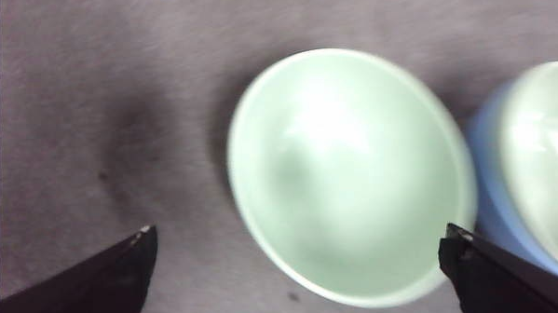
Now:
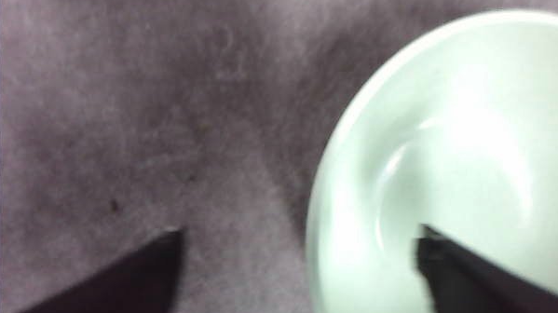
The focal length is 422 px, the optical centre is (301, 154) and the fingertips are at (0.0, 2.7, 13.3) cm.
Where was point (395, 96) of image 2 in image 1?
[273, 101]
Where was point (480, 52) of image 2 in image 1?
[320, 74]
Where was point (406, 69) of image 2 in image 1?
[276, 80]
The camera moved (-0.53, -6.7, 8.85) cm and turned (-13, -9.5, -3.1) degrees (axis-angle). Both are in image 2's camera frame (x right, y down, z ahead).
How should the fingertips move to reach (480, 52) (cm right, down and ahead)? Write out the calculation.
In image 1: (320, 74)
Lens distortion: small
With the camera's turn undone = (320, 74) rotated by (13, 9.5, 3.1) degrees = (403, -32)
Disparity in y = -32 - 52 = -84 px
Pixels from centre = -32 - 154 = -186 px
Depth = (focal length * move down - pixels from centre * move ahead) / disparity = (422 * (-6.7) - (-186) * 8.85) / (-84) = (-2827.4 - (-1646.1)) / (-84) = -1181.3 / (-84) = 14.1 cm
Right of the camera = (x - centre x) * depth / focal length = (480 - 301) * 14.1 / 422 = 6.0 cm
Down from the camera = (y - centre y) * depth / focal length = (52 - 154) * 14.1 / 422 = -3.4 cm
Offset = (right, down, depth) - fingertips = (6.0, -3.4, 14.1) - (0.0, 2.7, 13.3) = (6.0, -6.1, 0.8) cm
Between the fingers? no
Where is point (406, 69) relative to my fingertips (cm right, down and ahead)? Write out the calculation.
In image 1: (276, 80)
Lens distortion: small
With the camera's turn undone = (276, 80) rotated by (13, 9.5, 3.1) degrees = (354, -25)
Disparity in y = -25 - 69 = -94 px
Pixels from centre = -25 - 154 = -179 px
Depth = (focal length * move down - pixels from centre * move ahead) / disparity = (422 * (-6.7) - (-179) * 8.85) / (-94) = (-2827.4 - (-1584.15)) / (-94) = -1243.25 / (-94) = 13.2 cm
Right of the camera = (x - centre x) * depth / focal length = (406 - 301) * 13.2 / 422 = 3.3 cm
Down from the camera = (y - centre y) * depth / focal length = (69 - 154) * 13.2 / 422 = -2.7 cm
Offset = (right, down, depth) - fingertips = (3.3, -2.7, 13.2) - (0.0, 2.7, 13.3) = (3.3, -5.4, -0.1) cm
Between the fingers? no
